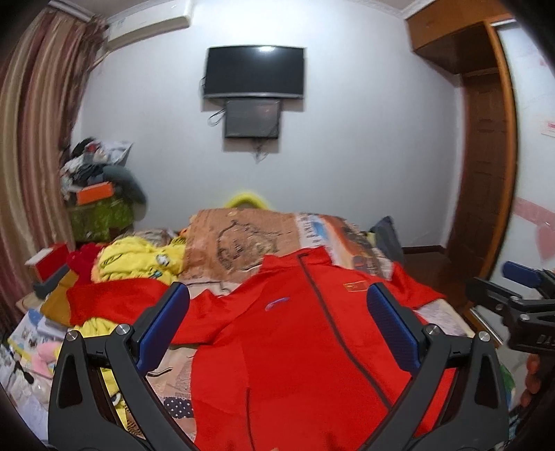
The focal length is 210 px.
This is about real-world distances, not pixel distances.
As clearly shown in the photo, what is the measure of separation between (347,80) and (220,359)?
5.871ft

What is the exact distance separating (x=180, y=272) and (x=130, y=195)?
46.16 inches

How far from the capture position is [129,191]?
51.41 inches

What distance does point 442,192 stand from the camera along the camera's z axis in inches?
65.90

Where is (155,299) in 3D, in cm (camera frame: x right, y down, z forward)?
(-28.3, 17.6, 41.3)

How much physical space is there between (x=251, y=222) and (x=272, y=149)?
2.729 feet

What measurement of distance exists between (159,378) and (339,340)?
342 mm

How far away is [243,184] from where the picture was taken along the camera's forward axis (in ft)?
5.04

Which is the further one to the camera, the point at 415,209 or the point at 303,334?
the point at 415,209

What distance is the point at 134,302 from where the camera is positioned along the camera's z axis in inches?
15.23

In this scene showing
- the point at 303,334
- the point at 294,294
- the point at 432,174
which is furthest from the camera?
the point at 432,174

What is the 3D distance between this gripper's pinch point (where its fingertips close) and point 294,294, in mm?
374

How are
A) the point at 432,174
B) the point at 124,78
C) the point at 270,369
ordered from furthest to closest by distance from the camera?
the point at 432,174, the point at 124,78, the point at 270,369

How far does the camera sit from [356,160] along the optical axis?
60.20 inches

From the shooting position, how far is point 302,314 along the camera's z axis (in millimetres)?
407

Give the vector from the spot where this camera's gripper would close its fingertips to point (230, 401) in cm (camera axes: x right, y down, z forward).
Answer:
(-6.7, 21.8, 8.6)

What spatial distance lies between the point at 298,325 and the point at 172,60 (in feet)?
6.14

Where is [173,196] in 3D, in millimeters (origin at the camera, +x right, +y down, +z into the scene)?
(-819, -214, 1515)

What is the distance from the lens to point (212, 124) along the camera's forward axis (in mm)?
1366

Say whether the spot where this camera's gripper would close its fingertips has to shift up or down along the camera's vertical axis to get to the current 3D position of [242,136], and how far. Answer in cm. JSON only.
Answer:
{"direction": "up", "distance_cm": 62.6}

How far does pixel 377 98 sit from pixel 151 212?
208.1cm

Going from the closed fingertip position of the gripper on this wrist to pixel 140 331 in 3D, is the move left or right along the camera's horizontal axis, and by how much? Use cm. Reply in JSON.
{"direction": "left", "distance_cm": 5.6}

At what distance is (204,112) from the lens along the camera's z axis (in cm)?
133.1

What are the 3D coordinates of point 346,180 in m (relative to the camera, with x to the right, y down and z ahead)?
(0.533, -0.335, 1.580)

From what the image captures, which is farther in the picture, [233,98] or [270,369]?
[233,98]

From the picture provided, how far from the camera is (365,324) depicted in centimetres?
36.7

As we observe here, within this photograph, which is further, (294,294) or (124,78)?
(124,78)
